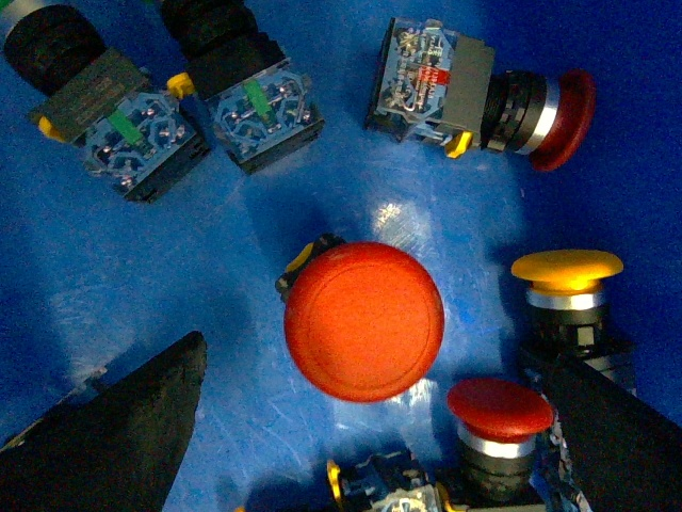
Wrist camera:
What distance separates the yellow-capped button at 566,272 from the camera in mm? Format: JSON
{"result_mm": 152}
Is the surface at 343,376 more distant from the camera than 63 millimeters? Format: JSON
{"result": true}
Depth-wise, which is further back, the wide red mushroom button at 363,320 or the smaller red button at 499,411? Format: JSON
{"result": "smaller red button"}
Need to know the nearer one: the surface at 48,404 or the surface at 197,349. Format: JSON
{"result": "surface at 197,349"}
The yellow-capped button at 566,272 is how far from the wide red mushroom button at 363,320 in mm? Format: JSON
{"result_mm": 94}
